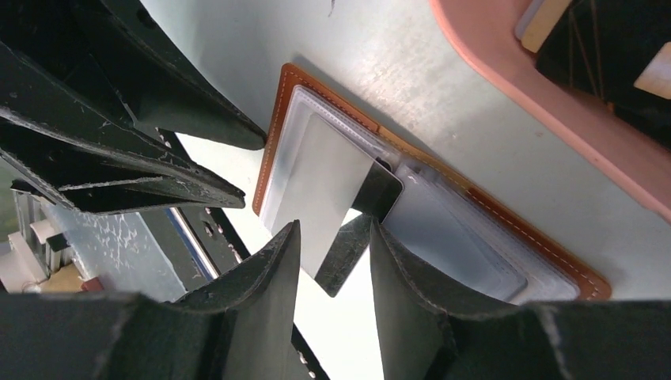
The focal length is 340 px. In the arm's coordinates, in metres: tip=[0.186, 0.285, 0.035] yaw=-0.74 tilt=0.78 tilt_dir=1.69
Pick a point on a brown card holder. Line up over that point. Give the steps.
Brown card holder: at (593, 284)
Where the gripper would land: (351, 217)
Gap right in the picture ≈ 0.094 m
Gap up in the picture ≈ -0.001 m
Picture right, in the arm's axes = (cos(yaw), sin(yaw)) = (cos(-0.74), sin(-0.74)) = (0.738, -0.674)
Picture up, in the arm's axes = (-sin(yaw), cos(yaw)) = (0.674, 0.738)
Move = gap right × picture right + gap up × picture up = 0.094 × (0.738, -0.674) + (-0.001) × (0.674, 0.738) = (0.069, -0.064) m
New position = tip + move = (0.186, 0.285) + (0.069, -0.064) = (0.255, 0.221) m
Distance to move = √(0.069² + (-0.064)²) = 0.094 m
Lined up before the move (within 0.02 m)? 0.094 ≥ 0.02, so no
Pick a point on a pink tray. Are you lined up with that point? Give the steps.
Pink tray: at (476, 21)
Where the gripper would land: (351, 217)
Gap right in the picture ≈ 0.050 m
Gap up in the picture ≈ 0.080 m
Picture right, in the arm's axes = (cos(yaw), sin(yaw)) = (cos(-0.74), sin(-0.74)) = (0.738, -0.674)
Picture up, in the arm's axes = (-sin(yaw), cos(yaw)) = (0.674, 0.738)
Move = gap right × picture right + gap up × picture up = 0.050 × (0.738, -0.674) + 0.080 × (0.674, 0.738) = (0.091, 0.025) m
New position = tip + move = (0.186, 0.285) + (0.091, 0.025) = (0.277, 0.310) m
Distance to move = √(0.091² + 0.025²) = 0.094 m
Lined up (within 0.02 m)? 0.094 ≥ 0.02, so no
